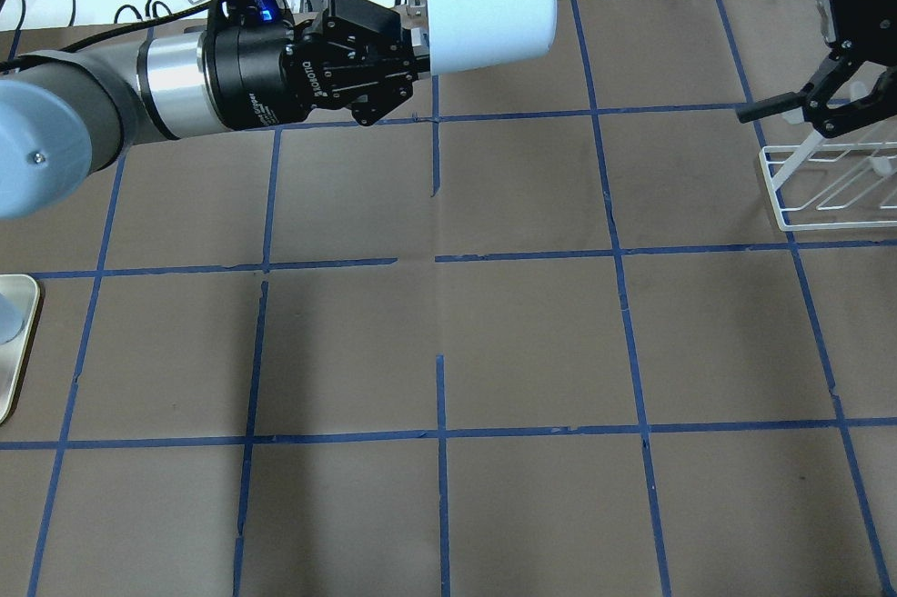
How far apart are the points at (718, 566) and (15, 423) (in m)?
0.875
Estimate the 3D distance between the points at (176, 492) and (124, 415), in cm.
12.6
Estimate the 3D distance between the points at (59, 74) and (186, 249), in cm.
52.3
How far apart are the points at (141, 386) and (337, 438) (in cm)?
27.2
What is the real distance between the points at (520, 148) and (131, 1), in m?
0.829
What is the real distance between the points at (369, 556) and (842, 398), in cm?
60.1
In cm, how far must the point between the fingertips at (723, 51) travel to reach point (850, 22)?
7.2
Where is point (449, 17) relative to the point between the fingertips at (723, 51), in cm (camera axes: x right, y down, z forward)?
-18.7, -1.4, -2.3
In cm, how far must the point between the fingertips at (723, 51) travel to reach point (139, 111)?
41.2
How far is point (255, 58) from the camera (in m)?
0.448
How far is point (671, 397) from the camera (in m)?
0.789
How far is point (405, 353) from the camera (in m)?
0.831
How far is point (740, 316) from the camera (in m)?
0.830
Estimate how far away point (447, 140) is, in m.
0.961
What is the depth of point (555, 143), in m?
0.950
